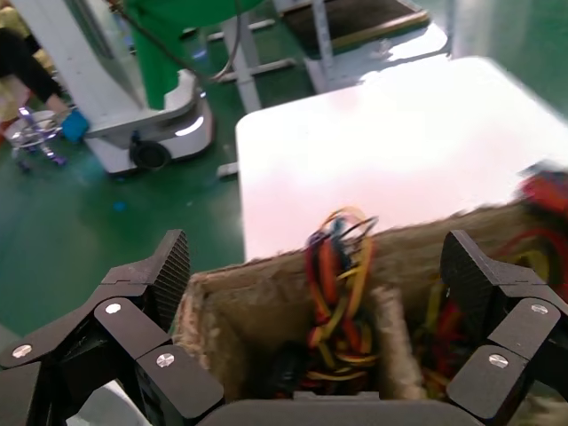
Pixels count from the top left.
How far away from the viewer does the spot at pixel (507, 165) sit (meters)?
About 0.610 m.
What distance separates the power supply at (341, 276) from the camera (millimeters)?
About 202 mm.
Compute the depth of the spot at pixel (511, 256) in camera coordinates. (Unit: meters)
About 0.230 m.
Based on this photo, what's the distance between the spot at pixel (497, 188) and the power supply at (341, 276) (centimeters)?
About 49.0 cm.
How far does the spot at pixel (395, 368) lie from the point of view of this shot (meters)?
About 0.200 m.
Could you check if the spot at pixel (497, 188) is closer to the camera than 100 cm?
Yes.
